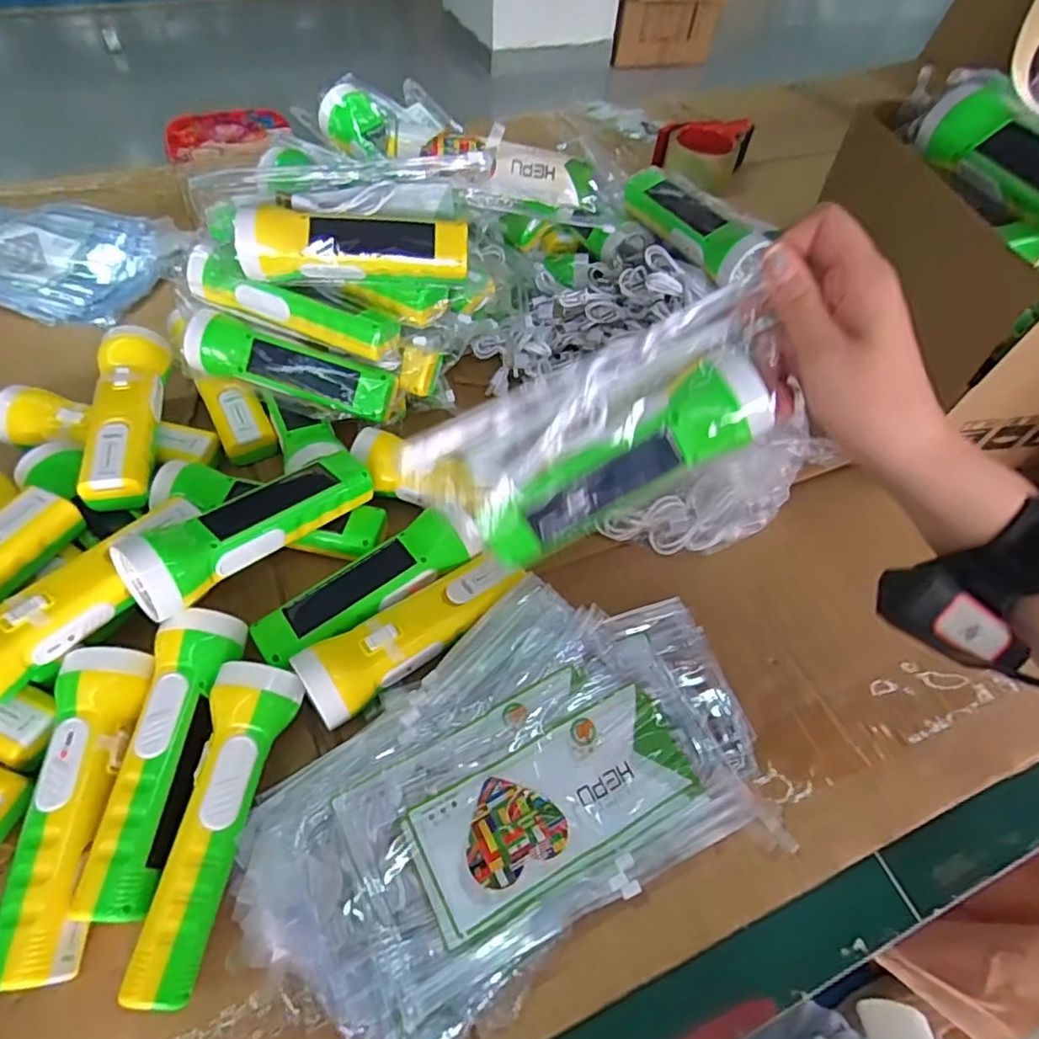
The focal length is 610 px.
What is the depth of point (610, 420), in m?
0.305
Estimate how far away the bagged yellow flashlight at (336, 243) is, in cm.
46.0
